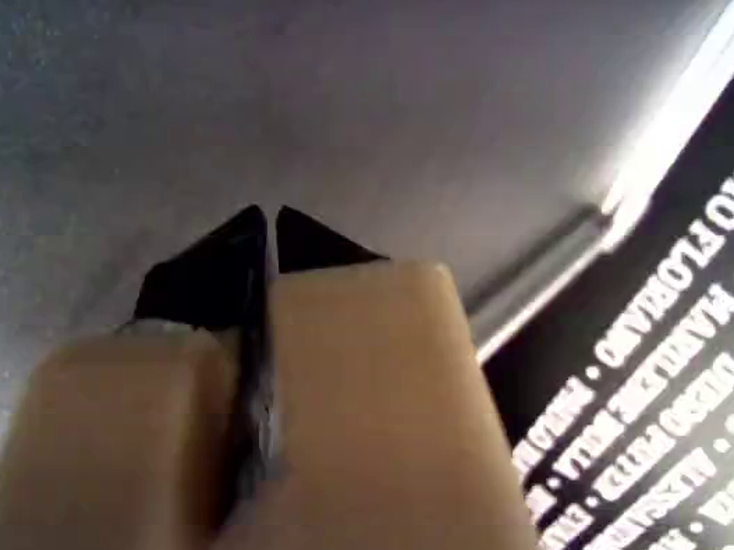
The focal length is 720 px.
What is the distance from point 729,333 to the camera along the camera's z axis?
630 millimetres

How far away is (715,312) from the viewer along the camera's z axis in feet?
2.074

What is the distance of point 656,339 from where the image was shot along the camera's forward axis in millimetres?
682

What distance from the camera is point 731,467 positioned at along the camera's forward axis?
67.5 cm

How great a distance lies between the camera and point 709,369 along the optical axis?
2.150ft

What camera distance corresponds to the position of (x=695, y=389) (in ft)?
2.208

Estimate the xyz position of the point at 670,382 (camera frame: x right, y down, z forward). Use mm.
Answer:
(294, 104, 690)

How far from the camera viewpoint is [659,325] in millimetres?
675

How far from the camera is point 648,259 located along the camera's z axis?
657 mm

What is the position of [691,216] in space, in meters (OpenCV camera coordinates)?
(0.277, -0.050, 0.614)

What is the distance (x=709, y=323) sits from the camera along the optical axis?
639 mm
